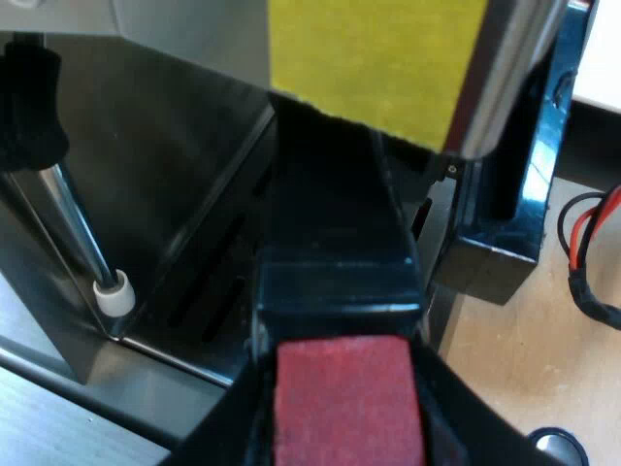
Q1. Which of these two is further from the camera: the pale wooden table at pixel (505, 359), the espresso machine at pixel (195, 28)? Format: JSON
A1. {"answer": "pale wooden table"}

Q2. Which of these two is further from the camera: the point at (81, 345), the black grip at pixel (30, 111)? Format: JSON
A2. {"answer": "point at (81, 345)"}

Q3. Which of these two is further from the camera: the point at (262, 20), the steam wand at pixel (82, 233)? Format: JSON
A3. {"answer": "steam wand at pixel (82, 233)"}

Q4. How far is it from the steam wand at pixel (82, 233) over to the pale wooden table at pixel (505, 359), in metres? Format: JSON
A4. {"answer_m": 0.219}

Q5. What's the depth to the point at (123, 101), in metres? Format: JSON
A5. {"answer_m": 0.193}

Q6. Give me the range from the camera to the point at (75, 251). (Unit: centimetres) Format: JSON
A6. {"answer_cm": 19.6}

